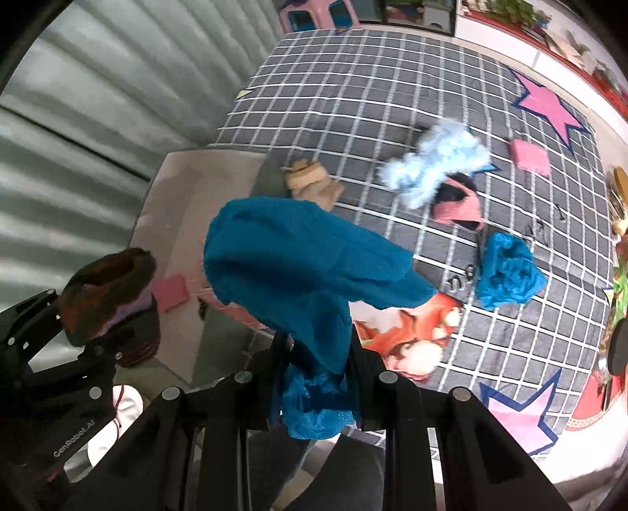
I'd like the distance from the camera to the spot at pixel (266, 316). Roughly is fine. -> 8 cm
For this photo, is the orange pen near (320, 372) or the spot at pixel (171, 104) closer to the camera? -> I can't see the orange pen here.
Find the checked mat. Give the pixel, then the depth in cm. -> (353, 98), 32 cm
